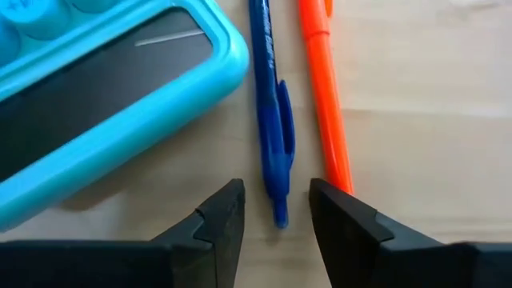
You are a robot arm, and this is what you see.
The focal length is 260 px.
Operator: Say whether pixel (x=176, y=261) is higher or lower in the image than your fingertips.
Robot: Lower.
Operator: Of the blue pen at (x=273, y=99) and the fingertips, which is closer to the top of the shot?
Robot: The blue pen at (x=273, y=99).
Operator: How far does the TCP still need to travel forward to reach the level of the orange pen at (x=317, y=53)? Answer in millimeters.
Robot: 27 mm.
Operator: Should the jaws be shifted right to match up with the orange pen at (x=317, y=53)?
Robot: Yes.
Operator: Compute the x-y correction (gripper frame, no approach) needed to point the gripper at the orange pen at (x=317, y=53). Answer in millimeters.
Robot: Right 17 mm, up 55 mm.
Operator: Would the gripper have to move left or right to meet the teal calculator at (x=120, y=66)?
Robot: Left.
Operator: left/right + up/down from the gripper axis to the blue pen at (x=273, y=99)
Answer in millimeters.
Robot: Left 4 mm, up 36 mm.
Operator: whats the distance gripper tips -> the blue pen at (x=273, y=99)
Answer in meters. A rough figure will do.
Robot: 0.04 m.
